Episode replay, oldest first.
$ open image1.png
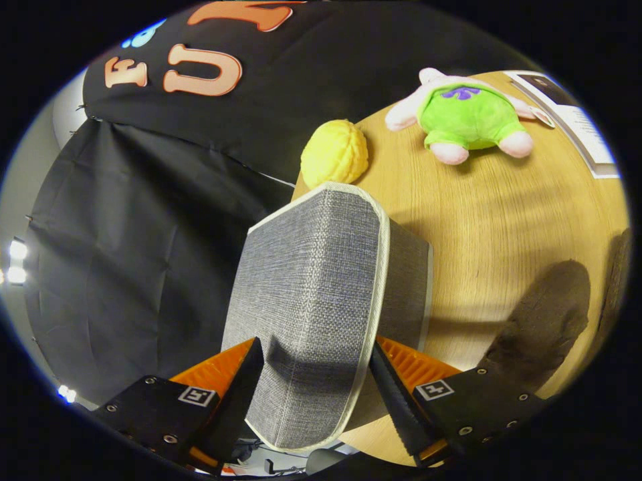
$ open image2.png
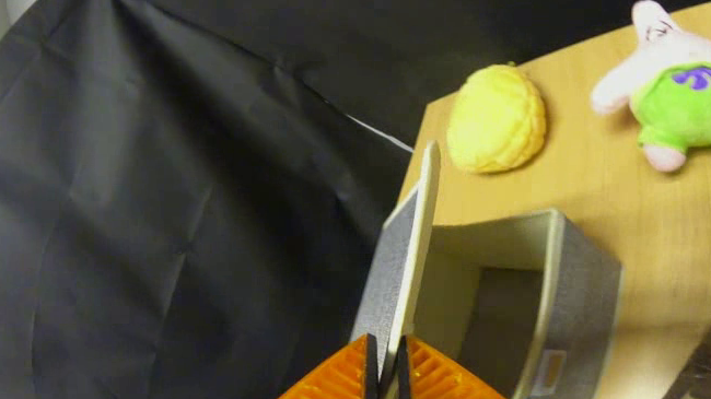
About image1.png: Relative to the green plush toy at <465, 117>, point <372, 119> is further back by 31 cm.
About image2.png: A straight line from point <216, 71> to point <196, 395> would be 104 cm long.
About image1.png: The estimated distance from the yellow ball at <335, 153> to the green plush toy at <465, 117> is 25 cm.
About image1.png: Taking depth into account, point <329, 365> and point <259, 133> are 89 cm apart.
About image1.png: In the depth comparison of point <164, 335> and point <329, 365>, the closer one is point <329, 365>.
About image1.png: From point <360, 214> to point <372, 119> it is 50 cm.
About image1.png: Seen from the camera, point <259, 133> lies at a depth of 75 cm.
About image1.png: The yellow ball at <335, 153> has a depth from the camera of 38 cm.
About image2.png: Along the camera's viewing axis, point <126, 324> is 74 cm out.
